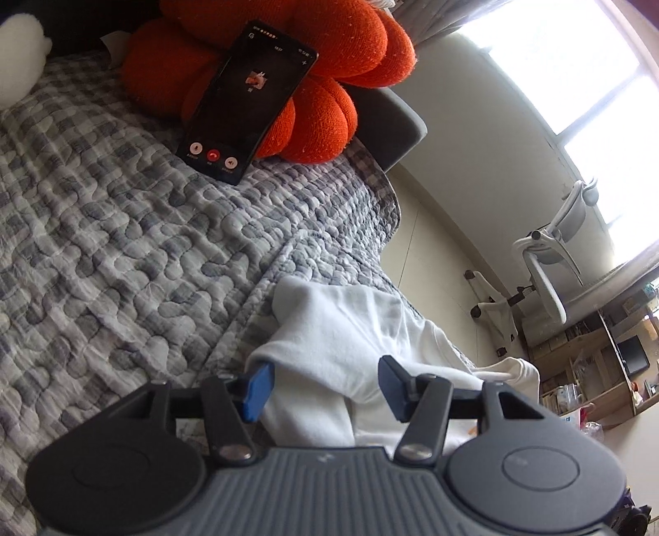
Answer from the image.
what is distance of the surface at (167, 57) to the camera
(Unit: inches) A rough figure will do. Somewhere near 9in.
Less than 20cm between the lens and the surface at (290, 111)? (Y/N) N
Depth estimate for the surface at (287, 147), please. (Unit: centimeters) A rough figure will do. About 34cm from the camera.
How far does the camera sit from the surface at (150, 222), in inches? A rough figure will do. It's about 8in away.
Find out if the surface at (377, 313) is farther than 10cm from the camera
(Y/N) Y
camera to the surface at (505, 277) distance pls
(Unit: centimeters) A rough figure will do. About 209cm from the camera.
